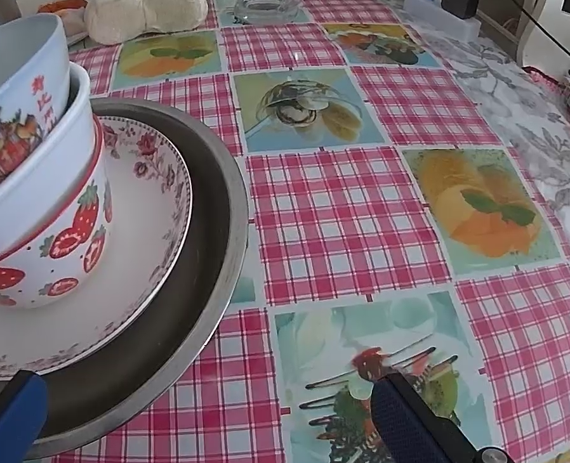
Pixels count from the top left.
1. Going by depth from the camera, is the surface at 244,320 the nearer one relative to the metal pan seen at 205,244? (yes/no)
no
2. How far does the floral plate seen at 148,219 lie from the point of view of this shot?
8.1in
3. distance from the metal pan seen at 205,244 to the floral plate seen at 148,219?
2.0in
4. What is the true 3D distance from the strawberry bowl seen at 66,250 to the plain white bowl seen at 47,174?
1.6in
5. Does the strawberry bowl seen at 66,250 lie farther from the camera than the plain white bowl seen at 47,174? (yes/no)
yes
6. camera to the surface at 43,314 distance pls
6.7in
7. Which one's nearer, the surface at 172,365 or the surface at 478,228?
the surface at 172,365
